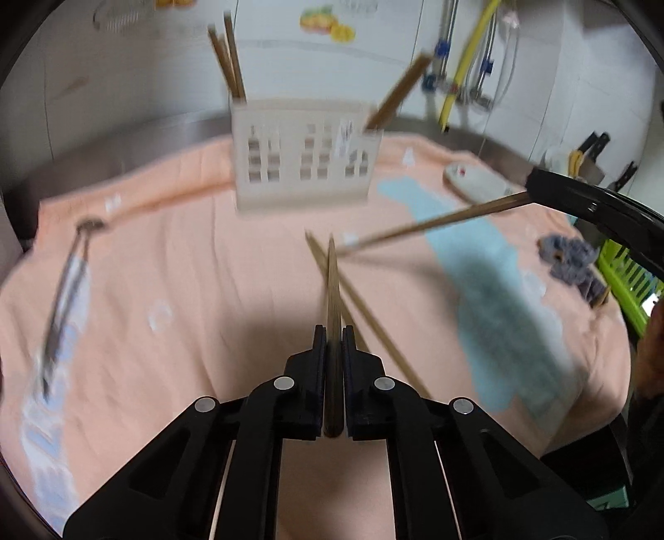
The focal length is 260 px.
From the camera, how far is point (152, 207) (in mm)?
285

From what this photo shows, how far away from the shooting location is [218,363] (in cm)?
16.7

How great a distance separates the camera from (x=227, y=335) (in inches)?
7.29

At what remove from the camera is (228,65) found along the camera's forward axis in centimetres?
16.6

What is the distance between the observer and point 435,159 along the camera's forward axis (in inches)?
19.57

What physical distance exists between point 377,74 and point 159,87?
14.42 inches

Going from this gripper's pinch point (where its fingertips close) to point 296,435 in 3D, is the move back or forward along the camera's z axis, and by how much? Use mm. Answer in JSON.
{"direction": "back", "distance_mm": 66}

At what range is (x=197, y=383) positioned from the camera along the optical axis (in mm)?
152

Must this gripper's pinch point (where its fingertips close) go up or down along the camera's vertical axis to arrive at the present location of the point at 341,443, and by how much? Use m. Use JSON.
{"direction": "down", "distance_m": 0.080}

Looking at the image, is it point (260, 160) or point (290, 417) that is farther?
point (260, 160)

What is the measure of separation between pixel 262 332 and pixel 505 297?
10.83 inches

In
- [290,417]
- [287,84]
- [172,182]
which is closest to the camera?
[290,417]

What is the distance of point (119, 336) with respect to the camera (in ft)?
0.517

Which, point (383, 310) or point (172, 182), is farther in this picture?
point (172, 182)

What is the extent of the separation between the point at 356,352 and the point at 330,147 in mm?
254

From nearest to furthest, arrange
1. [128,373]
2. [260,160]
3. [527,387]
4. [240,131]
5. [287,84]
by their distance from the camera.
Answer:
[128,373] < [527,387] < [240,131] < [260,160] < [287,84]

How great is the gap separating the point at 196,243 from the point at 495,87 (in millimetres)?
772

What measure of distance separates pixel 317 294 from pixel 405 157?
0.390 meters

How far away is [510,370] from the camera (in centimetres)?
19.0

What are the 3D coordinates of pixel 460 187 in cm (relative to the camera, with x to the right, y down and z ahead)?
(24.3, -15.6, 43.4)

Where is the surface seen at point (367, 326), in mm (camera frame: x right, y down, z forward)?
(28, 49, 212)

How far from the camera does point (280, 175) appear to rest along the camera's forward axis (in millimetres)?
285

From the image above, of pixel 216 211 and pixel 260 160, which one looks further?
pixel 216 211

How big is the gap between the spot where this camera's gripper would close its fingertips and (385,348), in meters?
0.085

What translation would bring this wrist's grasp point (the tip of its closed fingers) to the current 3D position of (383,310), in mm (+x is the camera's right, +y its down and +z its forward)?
(45, 3, 97)

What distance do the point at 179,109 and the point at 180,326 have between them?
0.315m

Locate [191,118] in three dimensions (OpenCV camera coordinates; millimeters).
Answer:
(-202, -212, 274)
